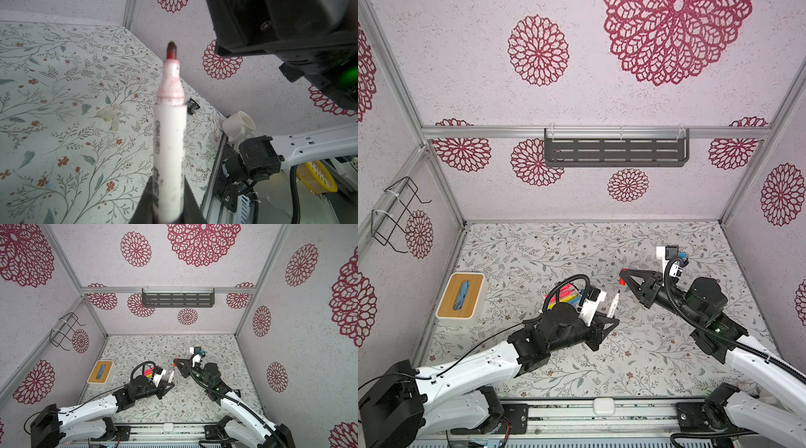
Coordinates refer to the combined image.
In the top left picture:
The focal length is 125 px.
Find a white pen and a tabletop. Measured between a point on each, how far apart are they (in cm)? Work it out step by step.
White pen: pixel (169, 136), depth: about 5.2 cm
Tabletop: pixel (58, 136), depth: about 25.2 cm
Difference in the image plane: about 22.4 cm
Depth difference = 25.2 - 5.2 = 20.0 cm
Distance = sqrt(difference in the image plane^2 + depth difference^2) = sqrt(22.4^2 + 20.0^2) = 30.0 cm
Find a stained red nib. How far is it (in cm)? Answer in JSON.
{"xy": [171, 51], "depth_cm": 5.5}
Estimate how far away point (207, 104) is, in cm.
59.3
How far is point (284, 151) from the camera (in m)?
0.280
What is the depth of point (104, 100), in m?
0.349
